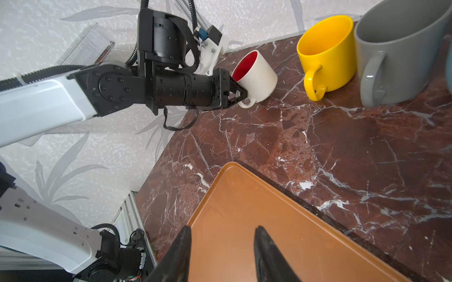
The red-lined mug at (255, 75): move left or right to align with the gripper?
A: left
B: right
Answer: A
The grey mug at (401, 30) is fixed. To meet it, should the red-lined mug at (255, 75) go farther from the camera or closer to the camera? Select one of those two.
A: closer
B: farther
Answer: A
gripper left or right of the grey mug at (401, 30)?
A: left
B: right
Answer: A
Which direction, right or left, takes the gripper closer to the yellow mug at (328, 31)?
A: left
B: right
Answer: B
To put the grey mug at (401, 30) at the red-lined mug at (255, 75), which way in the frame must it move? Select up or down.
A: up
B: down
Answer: B
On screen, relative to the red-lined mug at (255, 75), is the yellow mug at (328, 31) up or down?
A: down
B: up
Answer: B
